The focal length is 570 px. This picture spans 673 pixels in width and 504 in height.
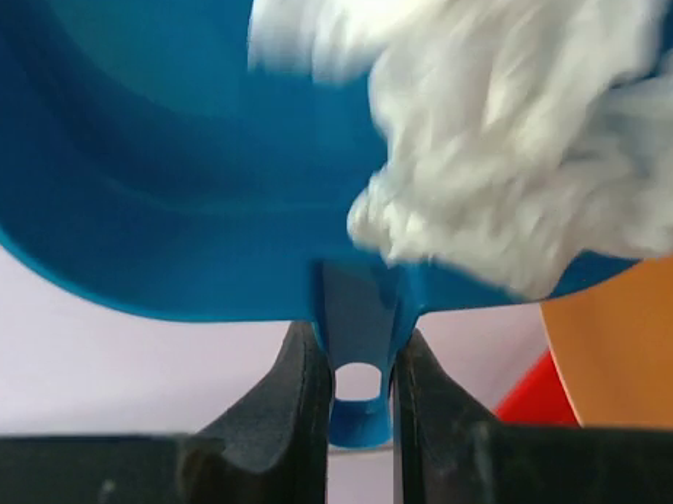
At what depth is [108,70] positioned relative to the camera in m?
0.099

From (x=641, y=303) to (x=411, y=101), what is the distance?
125 millimetres

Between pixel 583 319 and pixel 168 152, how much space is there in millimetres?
129

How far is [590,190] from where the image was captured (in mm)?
92

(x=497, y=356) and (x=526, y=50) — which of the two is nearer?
(x=526, y=50)

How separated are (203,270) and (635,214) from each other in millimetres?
78

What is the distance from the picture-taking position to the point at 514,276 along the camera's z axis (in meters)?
0.096

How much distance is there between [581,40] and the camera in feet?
0.268

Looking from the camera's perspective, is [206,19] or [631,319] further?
[631,319]

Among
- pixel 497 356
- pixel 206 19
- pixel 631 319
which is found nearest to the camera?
pixel 206 19

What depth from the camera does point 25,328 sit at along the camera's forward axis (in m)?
0.502

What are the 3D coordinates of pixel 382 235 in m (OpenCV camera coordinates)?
(0.008, -0.003, 0.097)

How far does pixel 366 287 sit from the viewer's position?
4.56 inches

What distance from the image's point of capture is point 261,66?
10.1 centimetres

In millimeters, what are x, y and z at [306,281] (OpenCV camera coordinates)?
(-6, 6, 110)

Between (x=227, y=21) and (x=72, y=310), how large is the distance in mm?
452

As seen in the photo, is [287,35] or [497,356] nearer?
[287,35]

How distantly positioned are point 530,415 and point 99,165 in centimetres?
50.3

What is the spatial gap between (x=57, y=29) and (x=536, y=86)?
75mm

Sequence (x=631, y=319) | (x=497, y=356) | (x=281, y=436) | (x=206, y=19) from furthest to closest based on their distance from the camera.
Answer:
(x=497, y=356) > (x=631, y=319) > (x=206, y=19) > (x=281, y=436)

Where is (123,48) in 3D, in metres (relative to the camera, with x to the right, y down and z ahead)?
(-0.035, -0.034, 0.097)

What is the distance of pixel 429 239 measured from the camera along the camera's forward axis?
9.2cm

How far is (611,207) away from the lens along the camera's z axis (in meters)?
0.094
